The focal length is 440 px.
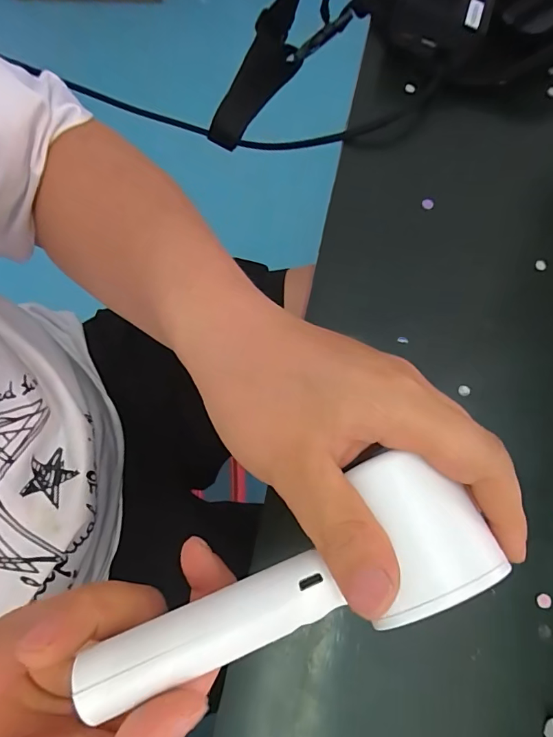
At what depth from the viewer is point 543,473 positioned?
259mm

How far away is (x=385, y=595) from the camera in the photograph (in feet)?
0.420

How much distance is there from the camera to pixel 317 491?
145 mm

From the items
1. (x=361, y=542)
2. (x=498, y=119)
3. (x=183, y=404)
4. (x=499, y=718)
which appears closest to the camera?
(x=361, y=542)

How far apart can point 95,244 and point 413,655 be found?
0.297 meters

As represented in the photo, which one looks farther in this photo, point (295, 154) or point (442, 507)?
point (295, 154)

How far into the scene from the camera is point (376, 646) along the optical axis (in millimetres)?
239

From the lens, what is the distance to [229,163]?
17.27 inches

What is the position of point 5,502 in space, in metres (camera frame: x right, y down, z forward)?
(-0.163, 0.084, 0.274)

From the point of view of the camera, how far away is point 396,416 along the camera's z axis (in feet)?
0.489

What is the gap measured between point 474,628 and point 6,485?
29.1 centimetres

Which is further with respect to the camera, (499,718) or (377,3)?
(377,3)

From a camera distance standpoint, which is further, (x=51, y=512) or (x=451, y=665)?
(x=51, y=512)

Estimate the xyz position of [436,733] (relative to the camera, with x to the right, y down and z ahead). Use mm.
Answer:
(89, 203, 223)

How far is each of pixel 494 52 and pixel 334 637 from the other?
43.0 cm

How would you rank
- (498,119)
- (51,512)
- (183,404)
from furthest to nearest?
(183,404), (498,119), (51,512)

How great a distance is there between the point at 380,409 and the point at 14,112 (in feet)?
0.819

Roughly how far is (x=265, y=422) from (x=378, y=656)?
18.0 centimetres

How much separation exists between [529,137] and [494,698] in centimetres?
41.2

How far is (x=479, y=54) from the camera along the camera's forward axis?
0.339m

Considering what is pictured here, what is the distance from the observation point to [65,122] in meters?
0.280

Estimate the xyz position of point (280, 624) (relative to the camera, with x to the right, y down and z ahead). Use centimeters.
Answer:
(0.2, 9.0, 14.7)

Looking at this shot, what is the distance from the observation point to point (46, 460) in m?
0.305
